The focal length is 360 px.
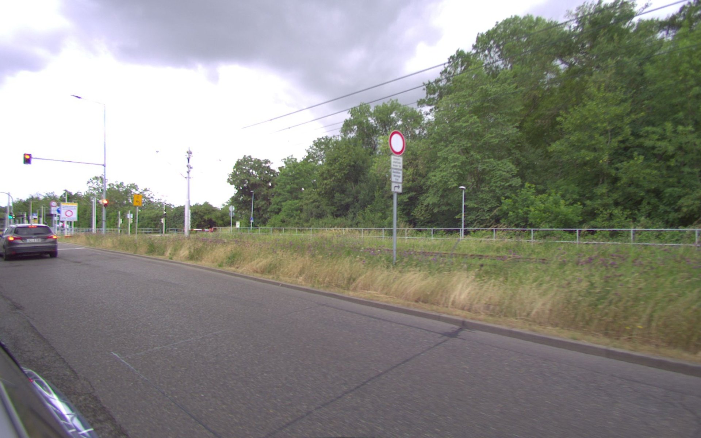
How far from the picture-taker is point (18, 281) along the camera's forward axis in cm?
966

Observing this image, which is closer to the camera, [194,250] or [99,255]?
[194,250]

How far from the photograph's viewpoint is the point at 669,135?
877 inches

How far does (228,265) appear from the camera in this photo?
1150 centimetres

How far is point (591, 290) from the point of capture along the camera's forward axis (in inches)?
203

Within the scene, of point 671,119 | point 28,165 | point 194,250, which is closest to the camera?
point 194,250

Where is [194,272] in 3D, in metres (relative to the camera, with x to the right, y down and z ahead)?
(-4.44, 1.56, 10.77)

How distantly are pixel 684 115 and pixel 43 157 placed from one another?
38753 mm

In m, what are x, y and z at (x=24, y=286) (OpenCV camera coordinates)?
(-7.73, 1.62, 8.79)

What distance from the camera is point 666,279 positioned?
452 centimetres

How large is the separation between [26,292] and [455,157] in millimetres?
22863

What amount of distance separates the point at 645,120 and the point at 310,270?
2516 cm

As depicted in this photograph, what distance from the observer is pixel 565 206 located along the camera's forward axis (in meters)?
21.5

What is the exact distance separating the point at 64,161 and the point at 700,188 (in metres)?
38.1

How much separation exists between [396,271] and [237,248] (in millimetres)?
6410

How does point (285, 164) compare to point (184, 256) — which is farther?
point (285, 164)

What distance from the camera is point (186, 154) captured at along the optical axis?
1209 inches

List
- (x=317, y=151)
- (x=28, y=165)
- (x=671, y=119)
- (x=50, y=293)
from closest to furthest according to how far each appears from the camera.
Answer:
(x=50, y=293) → (x=671, y=119) → (x=28, y=165) → (x=317, y=151)

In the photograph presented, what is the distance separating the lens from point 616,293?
4.71m

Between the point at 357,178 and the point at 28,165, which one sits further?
the point at 357,178

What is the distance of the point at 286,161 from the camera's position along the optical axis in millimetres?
54376

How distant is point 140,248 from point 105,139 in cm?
1453

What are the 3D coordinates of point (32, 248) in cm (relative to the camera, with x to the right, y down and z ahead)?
(-1284, 124, 1497)
